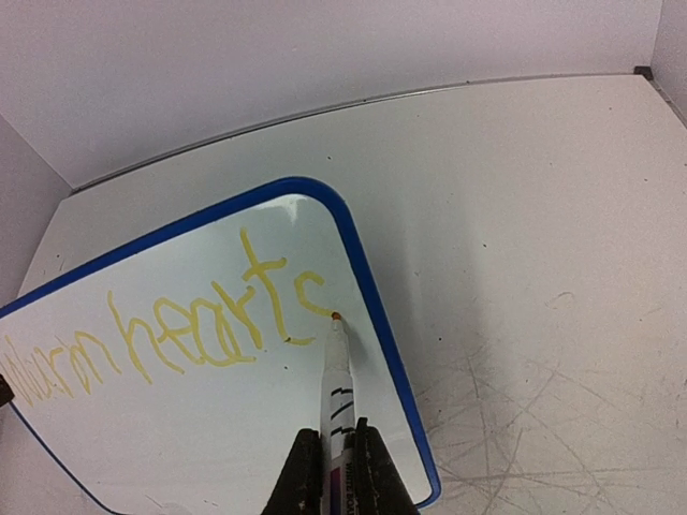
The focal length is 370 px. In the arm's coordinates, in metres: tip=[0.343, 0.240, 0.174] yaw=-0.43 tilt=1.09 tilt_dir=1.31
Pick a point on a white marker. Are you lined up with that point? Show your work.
White marker: pixel (339, 376)
Where the gripper would land if it went straight down: (399, 458)
Error right in the image ≈ -0.002 m
Error up in the image ≈ 0.022 m
Image right, in the arm's axes = (cos(yaw), sin(yaw)) = (cos(-0.43), sin(-0.43)) = (0.909, -0.417)
Image up, in the arm's axes = (-sin(yaw), cos(yaw)) = (0.417, 0.909)
Move = error right × image right + error up × image up = -0.002 × (0.909, -0.417) + 0.022 × (0.417, 0.909) = (0.007, 0.021) m
Target = tip + move = (0.343, 0.240) + (0.007, 0.021) = (0.350, 0.261) m
Length of the move = √(0.007² + 0.021²) = 0.022 m
Lined up (within 0.02 m)? 0.022 ≥ 0.02, so no
